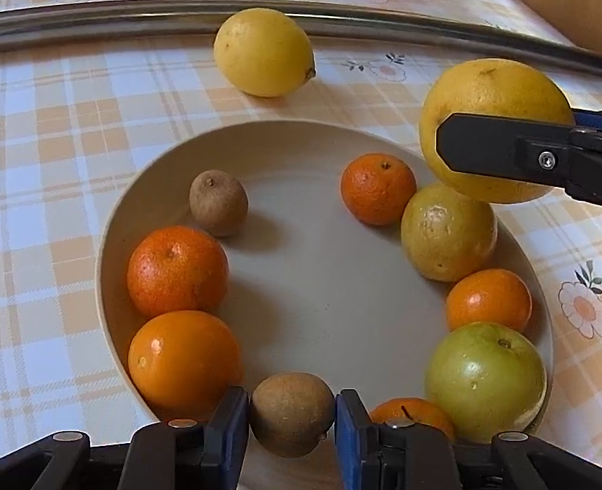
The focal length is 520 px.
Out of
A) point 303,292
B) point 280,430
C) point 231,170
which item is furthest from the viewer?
point 231,170

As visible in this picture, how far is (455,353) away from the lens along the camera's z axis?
0.601 feet

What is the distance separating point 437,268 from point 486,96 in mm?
86

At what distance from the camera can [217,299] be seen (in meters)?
0.19

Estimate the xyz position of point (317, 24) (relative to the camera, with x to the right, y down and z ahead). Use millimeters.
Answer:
(13, -171, 382)

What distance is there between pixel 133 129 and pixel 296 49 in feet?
0.35

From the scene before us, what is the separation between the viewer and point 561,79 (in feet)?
1.62

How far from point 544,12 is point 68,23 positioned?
2.231ft

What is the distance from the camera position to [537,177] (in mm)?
141

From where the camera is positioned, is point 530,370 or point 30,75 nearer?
point 530,370

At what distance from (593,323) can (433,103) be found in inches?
7.15

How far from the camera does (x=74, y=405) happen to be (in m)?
0.17

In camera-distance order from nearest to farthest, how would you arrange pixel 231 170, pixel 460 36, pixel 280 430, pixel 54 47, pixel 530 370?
pixel 280 430 → pixel 530 370 → pixel 231 170 → pixel 54 47 → pixel 460 36

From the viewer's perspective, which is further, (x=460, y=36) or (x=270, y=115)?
(x=460, y=36)

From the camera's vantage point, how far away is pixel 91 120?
0.28 metres

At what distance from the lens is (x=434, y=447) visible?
91 mm

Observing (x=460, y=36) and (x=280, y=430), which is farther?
(x=460, y=36)

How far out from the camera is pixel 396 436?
103mm

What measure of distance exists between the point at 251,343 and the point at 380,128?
0.624ft

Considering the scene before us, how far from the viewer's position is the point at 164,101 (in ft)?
0.99

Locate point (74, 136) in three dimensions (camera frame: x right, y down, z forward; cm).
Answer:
(-12.3, -6.0, 26.4)

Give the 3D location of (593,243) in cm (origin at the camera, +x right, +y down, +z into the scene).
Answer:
(20.1, -0.4, 31.9)

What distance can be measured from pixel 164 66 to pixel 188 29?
0.04 metres
